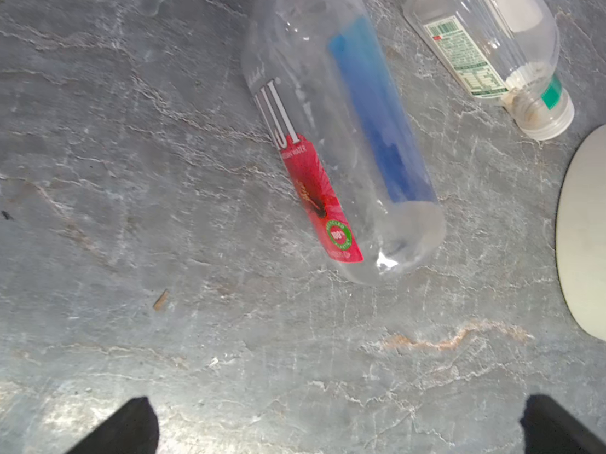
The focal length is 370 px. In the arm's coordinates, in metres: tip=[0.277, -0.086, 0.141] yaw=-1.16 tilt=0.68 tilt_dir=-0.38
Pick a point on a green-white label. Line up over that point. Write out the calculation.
Green-white label: at (479, 77)
Going straight down, the gripper lands at: (211, 307)
Offset right in the picture ≈ 0.176 m
Offset up in the picture ≈ 0.137 m
Picture right, in the arm's axes = (cos(yaw), sin(yaw)) = (cos(-1.16), sin(-1.16)) = (0.399, -0.917)
Picture up, in the arm's axes = (-sin(yaw), cos(yaw)) = (0.917, 0.399)
Move = offset right × picture right + offset up × picture up = 0.176 × (0.399, -0.917) + 0.137 × (0.917, 0.399) = (0.196, -0.107) m
Target = tip + move = (0.277, -0.086) + (0.196, -0.107) = (0.473, -0.193) m
Length of the move = √(0.196² + (-0.107)²) = 0.223 m
Lined up before moving (within 0.02 m)? 0.223 ≥ 0.02, so no
